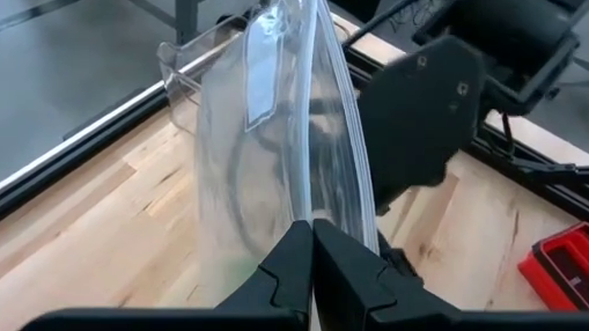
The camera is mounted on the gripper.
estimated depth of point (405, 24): 2.491 m
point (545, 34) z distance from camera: 0.224 m
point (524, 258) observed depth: 0.502 m
